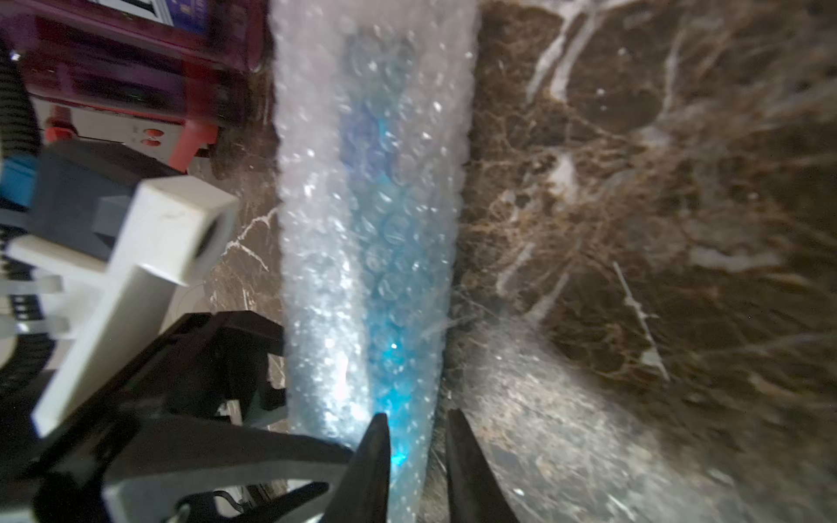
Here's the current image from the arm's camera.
(1) Please give the three-axis offset from the jaws to the bubble wrap sheet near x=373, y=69. In inches, please. Roughly is fine.
Solution: left 1 in; up 4 in; forward 1 in
